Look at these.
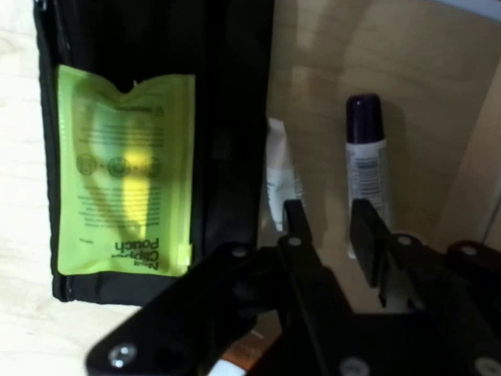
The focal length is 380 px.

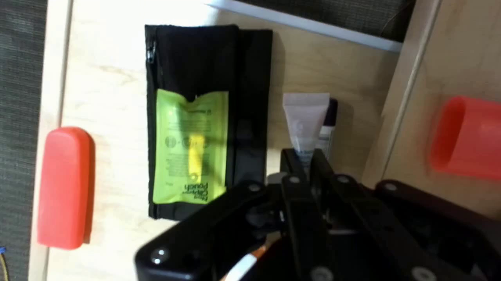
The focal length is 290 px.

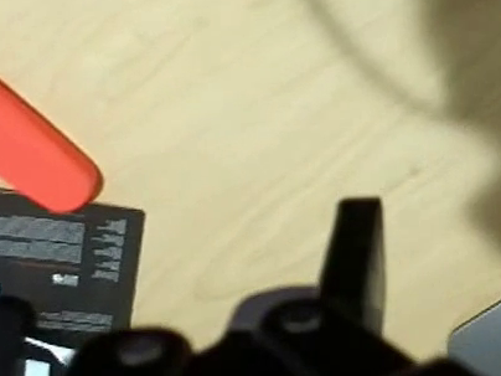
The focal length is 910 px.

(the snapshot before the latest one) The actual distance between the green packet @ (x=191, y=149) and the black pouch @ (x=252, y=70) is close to 3.2 inches.
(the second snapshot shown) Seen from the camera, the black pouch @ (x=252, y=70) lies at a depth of 9.2 inches.
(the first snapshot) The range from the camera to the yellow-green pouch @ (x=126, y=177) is 6.9 inches.
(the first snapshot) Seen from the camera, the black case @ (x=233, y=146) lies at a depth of 7.4 inches.
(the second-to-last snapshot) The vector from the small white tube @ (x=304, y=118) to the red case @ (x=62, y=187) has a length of 9.1 inches.
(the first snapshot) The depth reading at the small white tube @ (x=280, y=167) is 7.7 inches.
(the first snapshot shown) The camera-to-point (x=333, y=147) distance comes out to 7.6 inches.
